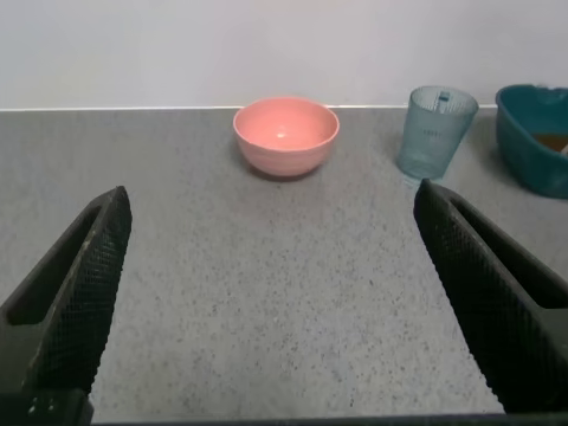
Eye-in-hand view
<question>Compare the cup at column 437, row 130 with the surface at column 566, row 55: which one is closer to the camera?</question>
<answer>Going with the cup at column 437, row 130.</answer>
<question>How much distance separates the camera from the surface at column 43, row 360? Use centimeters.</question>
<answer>6.5 centimeters, roughly.</answer>
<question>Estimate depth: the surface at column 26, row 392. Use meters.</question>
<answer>Approximately 0.058 meters.</answer>
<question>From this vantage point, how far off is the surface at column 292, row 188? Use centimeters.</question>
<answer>Close to 55.0 centimeters.</answer>
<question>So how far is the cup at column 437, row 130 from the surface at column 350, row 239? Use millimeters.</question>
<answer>The distance is about 189 millimeters.</answer>
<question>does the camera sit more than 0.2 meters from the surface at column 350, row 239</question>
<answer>Yes</answer>
